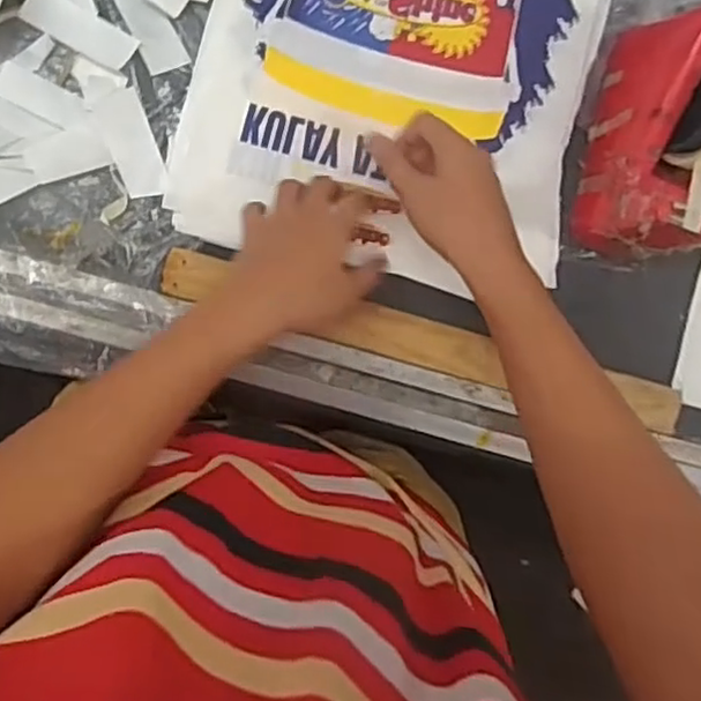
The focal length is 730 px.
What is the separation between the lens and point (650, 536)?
451 millimetres

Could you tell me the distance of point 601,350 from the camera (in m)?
0.713

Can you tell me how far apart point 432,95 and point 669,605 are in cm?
39.7

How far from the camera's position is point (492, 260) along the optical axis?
0.518m

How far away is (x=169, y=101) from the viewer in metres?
0.577

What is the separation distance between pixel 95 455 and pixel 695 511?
0.315 m

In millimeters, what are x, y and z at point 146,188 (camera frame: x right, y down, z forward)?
(-170, -135, 579)

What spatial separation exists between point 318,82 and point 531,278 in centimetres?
23.8

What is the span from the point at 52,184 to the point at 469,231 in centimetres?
33.0

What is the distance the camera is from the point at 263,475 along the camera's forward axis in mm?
502

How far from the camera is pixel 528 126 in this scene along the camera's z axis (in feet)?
2.154

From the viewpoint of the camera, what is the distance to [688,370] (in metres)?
0.729

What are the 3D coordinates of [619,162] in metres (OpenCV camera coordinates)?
(0.214, -0.162, 0.639)

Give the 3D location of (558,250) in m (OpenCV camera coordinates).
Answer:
(0.171, -0.096, 0.680)

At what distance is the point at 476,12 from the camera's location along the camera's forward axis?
2.065 ft

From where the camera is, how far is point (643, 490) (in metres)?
0.456
